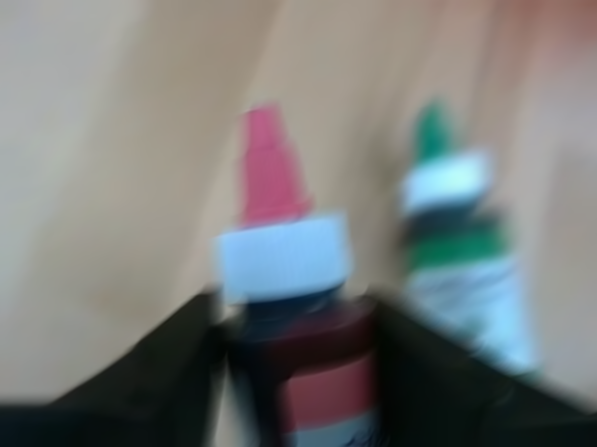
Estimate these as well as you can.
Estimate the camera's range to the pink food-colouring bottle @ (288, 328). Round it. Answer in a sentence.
The distance from the camera to the pink food-colouring bottle @ (288, 328) comes out to 8 cm.
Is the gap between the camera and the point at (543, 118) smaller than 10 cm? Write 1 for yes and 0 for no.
0
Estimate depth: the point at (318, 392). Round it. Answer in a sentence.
The camera sees the point at (318, 392) at a depth of 8 cm.
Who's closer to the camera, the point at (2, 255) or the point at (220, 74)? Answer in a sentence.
Between the point at (2, 255) and the point at (220, 74), the one closer to the camera is the point at (2, 255).
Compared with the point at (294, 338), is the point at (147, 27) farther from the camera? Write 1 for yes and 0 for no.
1
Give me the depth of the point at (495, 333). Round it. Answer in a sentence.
The distance from the camera to the point at (495, 333) is 16 cm.
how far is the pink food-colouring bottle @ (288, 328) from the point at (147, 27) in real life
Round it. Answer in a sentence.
The point at (147, 27) and the pink food-colouring bottle @ (288, 328) are 15 cm apart.
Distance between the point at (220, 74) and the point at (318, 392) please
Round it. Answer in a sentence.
Going straight from the point at (220, 74) to the point at (318, 392) covers 14 cm.
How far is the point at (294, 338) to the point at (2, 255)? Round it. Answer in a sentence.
Measured point to point, the point at (294, 338) and the point at (2, 255) are 12 cm apart.
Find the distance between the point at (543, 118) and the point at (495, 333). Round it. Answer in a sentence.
The distance of the point at (543, 118) from the point at (495, 333) is about 13 cm.
